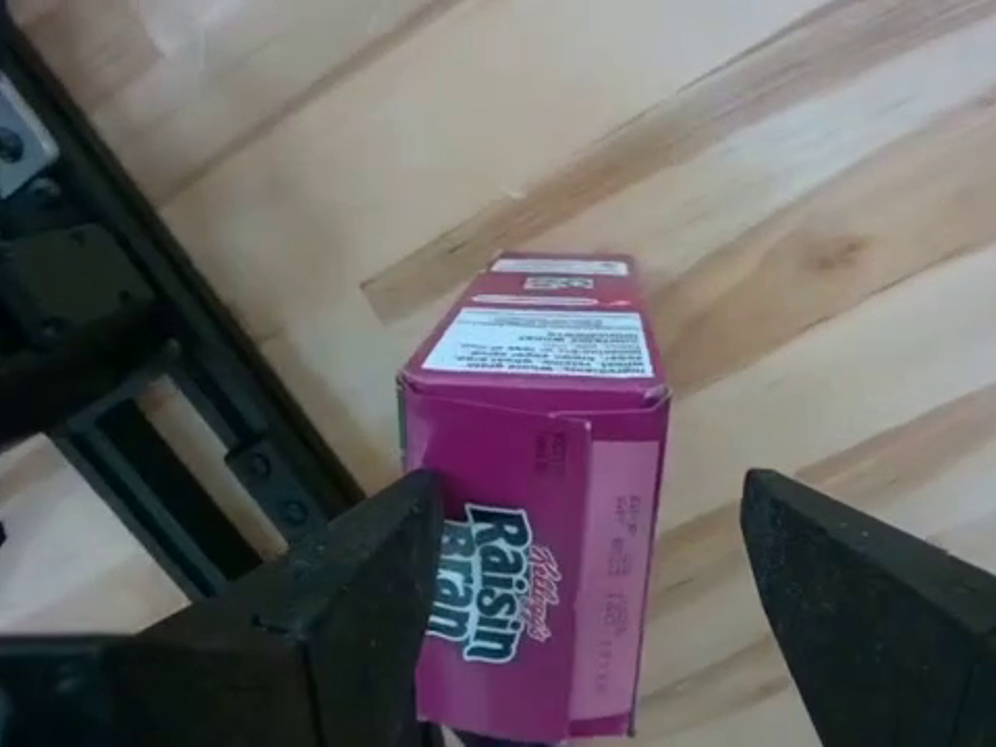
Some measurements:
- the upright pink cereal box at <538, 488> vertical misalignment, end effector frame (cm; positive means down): -0.4
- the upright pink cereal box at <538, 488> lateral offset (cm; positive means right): -0.9
